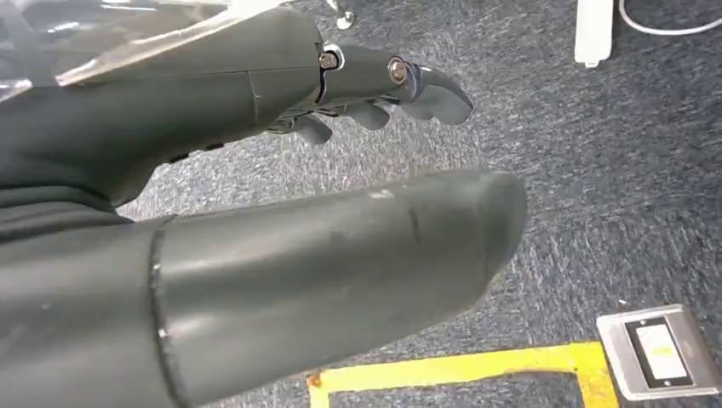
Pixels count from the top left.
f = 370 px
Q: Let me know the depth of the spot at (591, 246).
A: Around 23.9 inches.
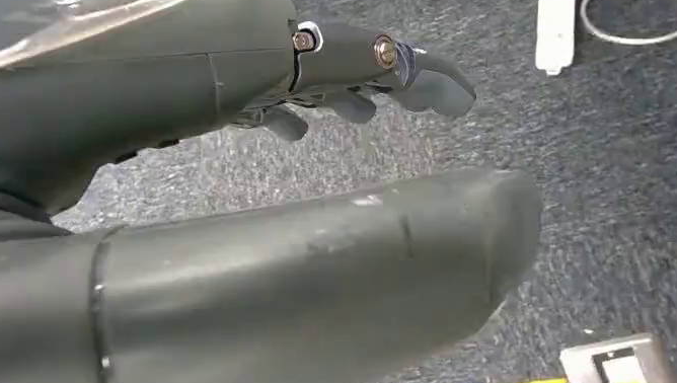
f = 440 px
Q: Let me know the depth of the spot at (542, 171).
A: Around 27.1 inches.
